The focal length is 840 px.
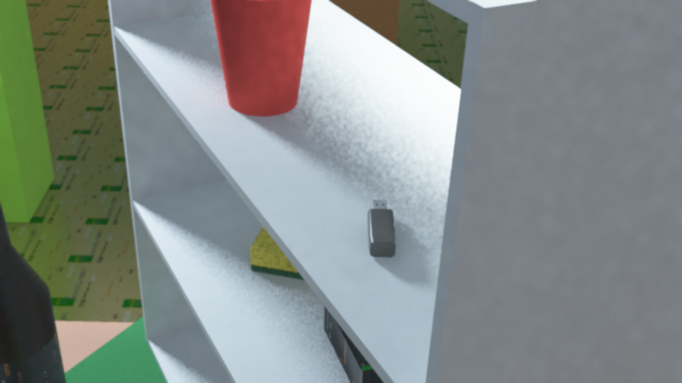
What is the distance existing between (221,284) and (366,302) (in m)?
0.323

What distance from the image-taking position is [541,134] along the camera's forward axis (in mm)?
292

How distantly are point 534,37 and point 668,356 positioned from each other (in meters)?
0.218

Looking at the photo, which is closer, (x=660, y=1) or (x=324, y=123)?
(x=660, y=1)

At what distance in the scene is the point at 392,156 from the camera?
0.550m

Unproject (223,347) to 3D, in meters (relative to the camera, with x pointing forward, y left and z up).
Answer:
(0.651, 0.091, -0.122)

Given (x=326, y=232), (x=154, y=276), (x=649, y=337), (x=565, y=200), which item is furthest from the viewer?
(x=154, y=276)

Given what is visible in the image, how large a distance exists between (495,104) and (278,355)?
414 millimetres

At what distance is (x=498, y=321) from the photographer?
0.333 meters

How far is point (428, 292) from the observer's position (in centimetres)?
42.7

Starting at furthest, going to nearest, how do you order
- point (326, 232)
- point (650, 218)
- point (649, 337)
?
point (326, 232) → point (649, 337) → point (650, 218)

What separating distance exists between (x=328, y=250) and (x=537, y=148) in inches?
7.23

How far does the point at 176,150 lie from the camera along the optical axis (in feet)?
2.712

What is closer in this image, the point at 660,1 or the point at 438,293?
the point at 660,1

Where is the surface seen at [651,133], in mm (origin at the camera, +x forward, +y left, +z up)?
(321, -119, 22)

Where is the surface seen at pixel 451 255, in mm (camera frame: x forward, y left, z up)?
(302, -40, -23)

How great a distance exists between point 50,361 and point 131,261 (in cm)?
168.7

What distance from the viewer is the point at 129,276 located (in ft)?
7.542

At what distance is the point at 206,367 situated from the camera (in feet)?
2.916

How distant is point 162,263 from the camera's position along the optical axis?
88.4cm

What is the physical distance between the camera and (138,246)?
0.860 m

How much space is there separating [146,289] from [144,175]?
0.139 m
